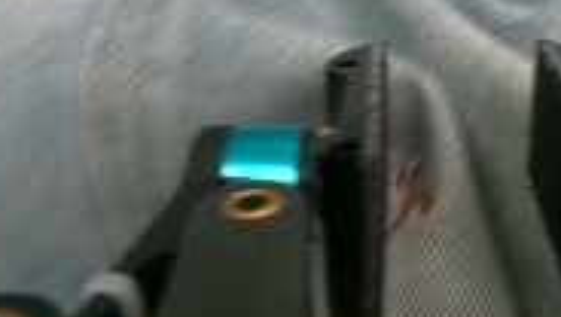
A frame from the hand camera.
Q1. What distance is pixel (333, 181) from the camera at?
A1. 8.7 cm, roughly.

Q2. Does the camera see pixel (547, 62) at a greater distance than pixel (41, 245)?
A2. no

Q3. Estimate the camera's range to pixel (358, 196).
A3. 8.7 cm or so.

Q4. Pixel (62, 89) — depth?
A4. Close to 14.3 cm.

Q5. Find the distance between pixel (556, 56) and the camera.
A5. Around 10.0 cm.

